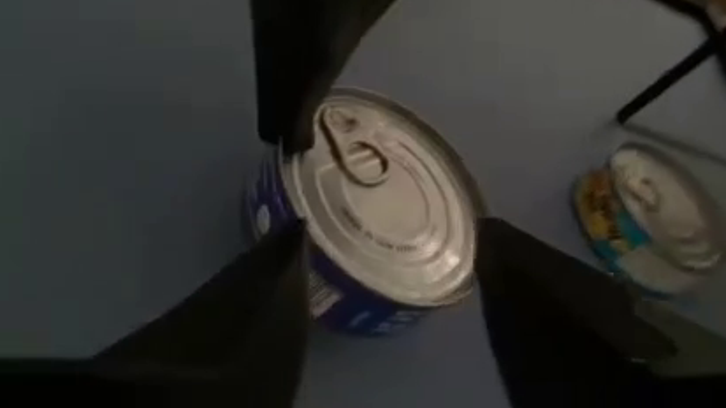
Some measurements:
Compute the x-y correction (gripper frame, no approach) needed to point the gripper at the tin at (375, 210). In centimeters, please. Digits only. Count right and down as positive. (0.2, 3.1)
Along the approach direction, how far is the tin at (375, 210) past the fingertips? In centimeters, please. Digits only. 7.2
